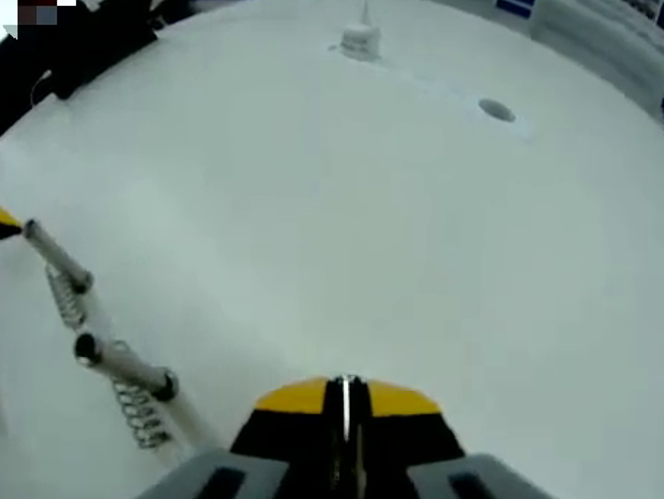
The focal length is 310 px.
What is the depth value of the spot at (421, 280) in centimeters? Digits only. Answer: 15.3
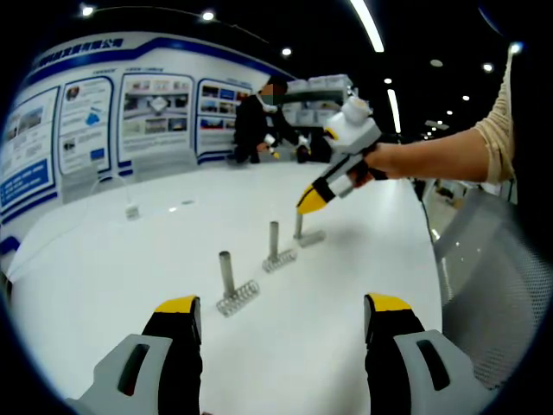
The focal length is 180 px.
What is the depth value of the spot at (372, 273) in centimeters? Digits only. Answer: 23.1
